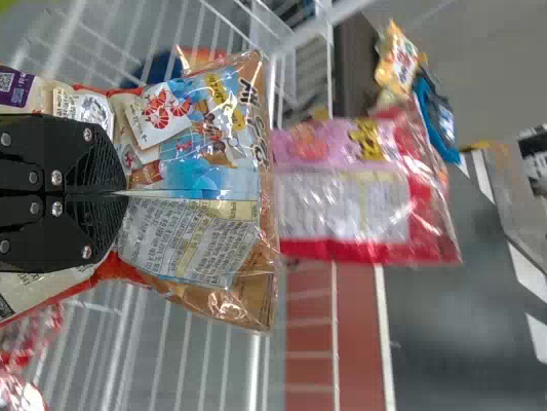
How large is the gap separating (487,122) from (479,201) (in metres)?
3.277

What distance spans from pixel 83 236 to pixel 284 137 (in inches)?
9.18

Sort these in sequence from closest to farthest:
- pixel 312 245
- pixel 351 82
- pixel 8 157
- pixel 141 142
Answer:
pixel 8 157
pixel 141 142
pixel 312 245
pixel 351 82

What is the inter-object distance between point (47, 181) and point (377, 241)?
240 millimetres

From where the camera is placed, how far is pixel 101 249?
0.154 m

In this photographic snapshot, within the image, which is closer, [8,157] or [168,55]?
[8,157]

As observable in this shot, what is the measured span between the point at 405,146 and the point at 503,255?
543.7 centimetres

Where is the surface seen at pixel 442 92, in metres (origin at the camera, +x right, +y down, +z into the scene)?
(0.705, -0.471, 1.684)

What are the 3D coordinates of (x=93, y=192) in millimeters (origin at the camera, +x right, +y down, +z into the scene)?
(-68, -5, 151)

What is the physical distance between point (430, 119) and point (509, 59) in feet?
2.057

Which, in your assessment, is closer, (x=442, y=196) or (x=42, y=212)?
(x=42, y=212)

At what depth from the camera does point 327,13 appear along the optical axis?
512mm

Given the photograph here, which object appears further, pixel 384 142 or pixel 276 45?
pixel 276 45

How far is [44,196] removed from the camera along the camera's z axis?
125 millimetres

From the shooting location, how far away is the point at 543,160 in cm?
687.0

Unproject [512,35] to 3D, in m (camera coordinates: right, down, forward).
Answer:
(1.004, -0.717, 1.688)

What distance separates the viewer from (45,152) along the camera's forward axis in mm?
125

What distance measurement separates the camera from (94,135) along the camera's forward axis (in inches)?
5.91

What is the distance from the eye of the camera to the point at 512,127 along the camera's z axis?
2110 mm

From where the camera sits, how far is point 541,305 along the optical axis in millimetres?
5504

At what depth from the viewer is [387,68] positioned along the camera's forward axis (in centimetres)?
135.6

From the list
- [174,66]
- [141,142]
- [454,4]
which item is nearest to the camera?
[141,142]

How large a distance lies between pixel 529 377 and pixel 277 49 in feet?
16.544
